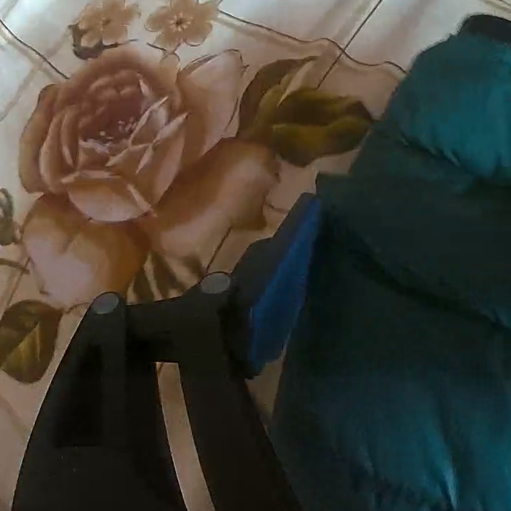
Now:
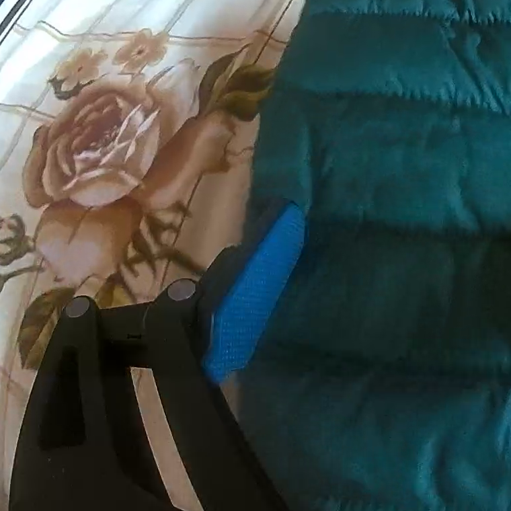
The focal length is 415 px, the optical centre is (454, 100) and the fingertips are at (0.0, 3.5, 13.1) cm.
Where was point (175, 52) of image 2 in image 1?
[221, 36]
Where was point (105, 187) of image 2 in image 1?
[110, 198]
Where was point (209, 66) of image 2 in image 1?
[259, 69]
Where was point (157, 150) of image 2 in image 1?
[177, 172]
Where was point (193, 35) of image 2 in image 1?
[247, 19]
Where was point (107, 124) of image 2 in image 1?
[123, 111]
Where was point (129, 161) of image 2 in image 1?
[141, 173]
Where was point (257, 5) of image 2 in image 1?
out of view
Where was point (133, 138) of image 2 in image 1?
[151, 143]
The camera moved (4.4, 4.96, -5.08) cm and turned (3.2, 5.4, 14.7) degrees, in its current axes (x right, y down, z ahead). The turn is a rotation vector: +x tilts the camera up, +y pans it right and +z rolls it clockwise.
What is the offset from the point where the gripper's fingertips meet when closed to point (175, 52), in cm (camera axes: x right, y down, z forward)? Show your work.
In image 1: (221, 36)
Lens distortion: too large to triangulate
Depth by eye ≈ 26.2 cm
Right of the camera ≈ -21.2 cm
Down from the camera ≈ -3.7 cm
From the fingertips = (right, down, depth) - fingertips = (-21.2, -3.7, 26.2) - (0.0, 3.5, 13.1) = (-21.2, -7.2, 13.1) cm
If I closed now, would that point be between the fingertips? no
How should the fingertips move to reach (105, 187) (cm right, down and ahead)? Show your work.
In image 1: (110, 198)
Lens distortion: too large to triangulate
Depth by eye ≈ 18.3 cm
Right of the camera ≈ -21.4 cm
Down from the camera ≈ 5.3 cm
From the fingertips = (right, down, depth) - fingertips = (-21.4, 5.3, 18.3) - (0.0, 3.5, 13.1) = (-21.4, 1.8, 5.2) cm
If I closed now, would that point be between the fingertips? no
